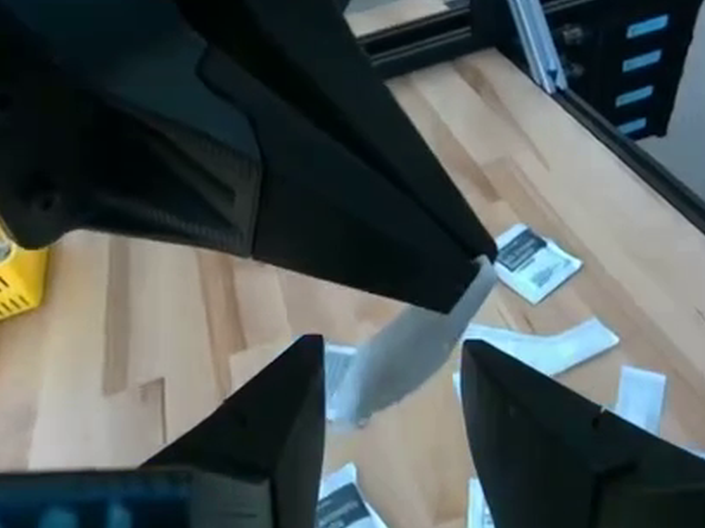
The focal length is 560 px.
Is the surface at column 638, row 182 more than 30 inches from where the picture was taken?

No

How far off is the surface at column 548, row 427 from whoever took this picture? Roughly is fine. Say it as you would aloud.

Three inches

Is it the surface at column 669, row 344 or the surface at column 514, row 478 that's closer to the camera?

The surface at column 514, row 478

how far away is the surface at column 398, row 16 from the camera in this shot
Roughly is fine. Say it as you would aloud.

Twenty-five inches

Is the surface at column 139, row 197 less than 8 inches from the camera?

Yes

